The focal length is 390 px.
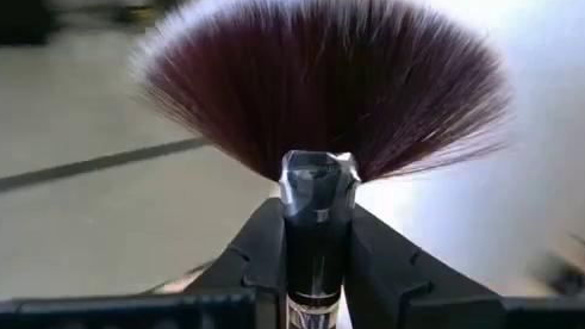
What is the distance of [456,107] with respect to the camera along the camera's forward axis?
0.100m

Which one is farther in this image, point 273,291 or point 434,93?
point 434,93

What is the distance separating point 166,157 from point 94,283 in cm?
69.9

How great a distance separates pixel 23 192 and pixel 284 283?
5.394 feet

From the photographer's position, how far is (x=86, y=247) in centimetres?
131.0

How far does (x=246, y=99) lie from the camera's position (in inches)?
3.92

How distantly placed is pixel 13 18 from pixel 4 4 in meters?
0.082

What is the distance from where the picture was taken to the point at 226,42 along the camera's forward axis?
99 millimetres

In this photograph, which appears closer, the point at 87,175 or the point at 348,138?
the point at 348,138

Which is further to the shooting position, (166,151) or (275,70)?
(166,151)

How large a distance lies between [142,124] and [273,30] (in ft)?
6.454

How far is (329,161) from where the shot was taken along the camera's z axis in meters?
0.086

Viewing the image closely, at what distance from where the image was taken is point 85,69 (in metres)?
2.095

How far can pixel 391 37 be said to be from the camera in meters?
0.097

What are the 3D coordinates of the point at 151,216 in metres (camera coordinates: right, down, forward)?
(-0.553, 0.203, 1.508)

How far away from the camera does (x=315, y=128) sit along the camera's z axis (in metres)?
0.099

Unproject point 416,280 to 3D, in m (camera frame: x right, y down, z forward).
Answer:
(0.021, 0.019, 0.065)
